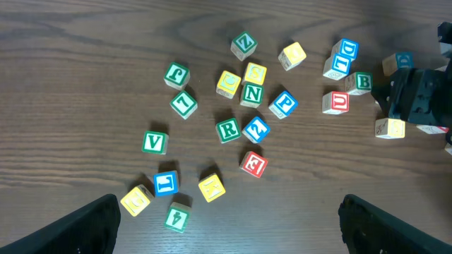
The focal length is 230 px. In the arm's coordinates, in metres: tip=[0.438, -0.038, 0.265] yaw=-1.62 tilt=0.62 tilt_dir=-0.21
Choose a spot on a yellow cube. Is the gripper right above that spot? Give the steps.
Yellow cube: pixel (210, 185)
Where the gripper would land: (207, 176)
Offset right in the picture ≈ 0.006 m
Offset up in the picture ≈ -0.013 m
Picture right, in the arm's axes = (cos(yaw), sin(yaw)) = (cos(-1.62), sin(-1.62)) = (-0.049, -0.999)
Picture up, in the arm's axes = (-sin(yaw), cos(yaw)) = (0.999, -0.049)
Move = offset right × picture right + offset up × picture up = 0.006 × (-0.049, -0.999) + (-0.013) × (0.999, -0.049) = (-0.013, -0.005) m
Goal = tip + move = (0.438, -0.038) + (-0.013, -0.005) = (0.425, -0.043) m
Distance to move = √((-0.013)² + (-0.005)²) = 0.014 m
Lined up (within 0.02 m)? 0.014 < 0.02, so yes
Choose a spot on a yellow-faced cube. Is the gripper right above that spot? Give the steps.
Yellow-faced cube: pixel (137, 200)
Where the gripper would land: (207, 176)
Offset right in the picture ≈ -0.096 m
Offset up in the picture ≈ -0.033 m
Picture right, in the arm's axes = (cos(yaw), sin(yaw)) = (cos(-1.62), sin(-1.62)) = (-0.049, -0.999)
Picture up, in the arm's axes = (-sin(yaw), cos(yaw)) = (0.999, -0.049)
Move = offset right × picture right + offset up × picture up = -0.096 × (-0.049, -0.999) + (-0.033) × (0.999, -0.049) = (-0.028, 0.098) m
Goal = tip + move = (0.438, -0.038) + (-0.028, 0.098) = (0.410, 0.060) m
Distance to move = √((-0.028)² + 0.098²) = 0.102 m
Lined up (within 0.02 m)? 0.102 ≥ 0.02, so no
